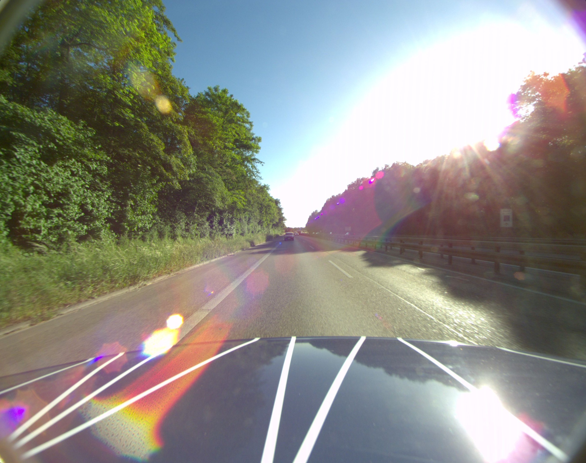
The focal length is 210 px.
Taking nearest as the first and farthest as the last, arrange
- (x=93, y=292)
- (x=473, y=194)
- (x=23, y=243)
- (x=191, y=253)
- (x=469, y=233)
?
(x=93, y=292) < (x=23, y=243) < (x=191, y=253) < (x=473, y=194) < (x=469, y=233)

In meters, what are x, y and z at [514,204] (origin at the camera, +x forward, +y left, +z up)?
(22.53, -24.09, 3.16)

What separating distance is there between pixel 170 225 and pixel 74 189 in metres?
7.04

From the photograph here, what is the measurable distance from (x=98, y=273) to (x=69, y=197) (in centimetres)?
443

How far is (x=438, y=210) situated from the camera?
32.5 m

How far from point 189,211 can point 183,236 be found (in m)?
5.24

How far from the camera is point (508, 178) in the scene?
2259 cm

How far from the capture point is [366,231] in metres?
67.2

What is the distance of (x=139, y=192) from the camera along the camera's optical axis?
10915 millimetres

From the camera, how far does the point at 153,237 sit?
1272 centimetres

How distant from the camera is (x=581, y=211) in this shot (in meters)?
17.0

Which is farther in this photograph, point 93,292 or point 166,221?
point 166,221

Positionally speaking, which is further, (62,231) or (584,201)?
(584,201)

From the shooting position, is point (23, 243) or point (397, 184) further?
point (397, 184)

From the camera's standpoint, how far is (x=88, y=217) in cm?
1010

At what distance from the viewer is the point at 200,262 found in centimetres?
1109

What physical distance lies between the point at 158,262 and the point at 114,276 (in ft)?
6.56

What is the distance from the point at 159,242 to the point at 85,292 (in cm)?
879

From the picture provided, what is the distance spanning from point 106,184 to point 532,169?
3262cm

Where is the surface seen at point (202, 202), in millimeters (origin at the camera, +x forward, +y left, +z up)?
(18035, 8057, 2767)

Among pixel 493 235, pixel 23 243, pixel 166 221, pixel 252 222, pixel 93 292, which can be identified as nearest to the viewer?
pixel 93 292

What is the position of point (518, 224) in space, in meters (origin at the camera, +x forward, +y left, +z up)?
(21.24, -23.18, 0.96)

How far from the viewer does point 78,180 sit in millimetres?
8384
